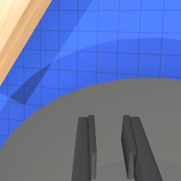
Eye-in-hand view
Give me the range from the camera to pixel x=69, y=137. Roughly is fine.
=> Roughly 21 cm from the viewpoint.
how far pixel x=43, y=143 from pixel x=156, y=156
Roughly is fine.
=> The distance is about 8 cm.
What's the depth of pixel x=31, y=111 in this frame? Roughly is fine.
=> The camera is 22 cm from pixel x=31, y=111.
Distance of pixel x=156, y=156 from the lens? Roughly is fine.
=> About 20 cm.
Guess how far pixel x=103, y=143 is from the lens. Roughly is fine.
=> It's roughly 21 cm from the lens.
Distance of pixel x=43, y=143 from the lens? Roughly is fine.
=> Depth: 21 cm.
